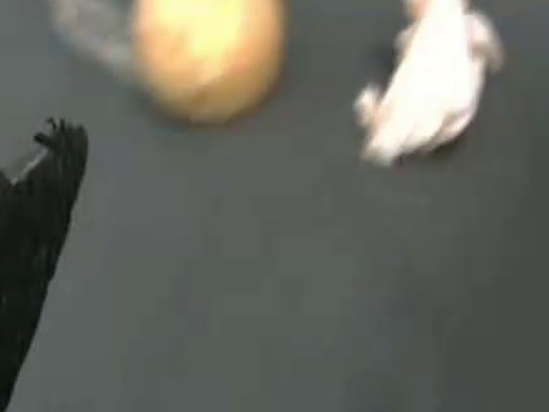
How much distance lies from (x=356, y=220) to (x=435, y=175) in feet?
0.141

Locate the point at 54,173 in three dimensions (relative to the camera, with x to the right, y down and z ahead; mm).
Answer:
(-40, -5, 112)

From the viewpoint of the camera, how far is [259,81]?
1.017ft

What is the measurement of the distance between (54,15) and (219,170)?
17.5 centimetres

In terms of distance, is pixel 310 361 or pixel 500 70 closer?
pixel 310 361

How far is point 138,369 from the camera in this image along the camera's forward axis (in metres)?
0.230

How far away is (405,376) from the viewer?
0.219m

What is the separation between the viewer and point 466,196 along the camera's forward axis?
269 millimetres

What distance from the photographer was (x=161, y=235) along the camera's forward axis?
27.0cm

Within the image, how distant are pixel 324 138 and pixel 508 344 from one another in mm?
116

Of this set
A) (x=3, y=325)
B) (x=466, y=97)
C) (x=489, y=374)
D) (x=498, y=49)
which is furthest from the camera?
(x=498, y=49)

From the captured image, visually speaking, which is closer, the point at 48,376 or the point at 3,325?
the point at 3,325

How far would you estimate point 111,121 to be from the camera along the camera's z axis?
0.321 metres

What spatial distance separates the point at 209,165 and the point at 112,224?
0.163 ft

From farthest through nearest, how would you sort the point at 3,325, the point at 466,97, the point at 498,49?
the point at 498,49, the point at 466,97, the point at 3,325

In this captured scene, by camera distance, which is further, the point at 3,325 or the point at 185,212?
the point at 185,212

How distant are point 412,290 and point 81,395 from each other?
0.127m

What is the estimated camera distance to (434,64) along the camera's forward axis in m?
0.274

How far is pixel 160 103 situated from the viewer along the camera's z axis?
1.076ft

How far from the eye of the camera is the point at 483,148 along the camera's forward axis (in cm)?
28.6

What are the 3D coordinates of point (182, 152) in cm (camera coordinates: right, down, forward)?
(-4.5, -2.0, 30.2)

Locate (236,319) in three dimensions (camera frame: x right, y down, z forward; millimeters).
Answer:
(-14, 32, 240)

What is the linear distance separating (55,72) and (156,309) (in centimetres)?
16.2
